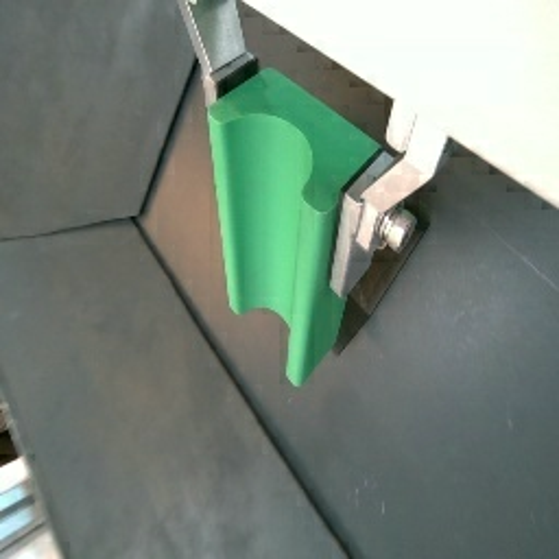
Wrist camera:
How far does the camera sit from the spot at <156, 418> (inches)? ~14.6 inches.
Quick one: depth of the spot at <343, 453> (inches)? ~12.9 inches.
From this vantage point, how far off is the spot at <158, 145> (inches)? ~16.6 inches.
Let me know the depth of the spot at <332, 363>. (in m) ~0.329 meters.
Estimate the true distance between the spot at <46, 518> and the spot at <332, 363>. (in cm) ~30.9 centimeters.
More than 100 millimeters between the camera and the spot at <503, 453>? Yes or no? Yes.
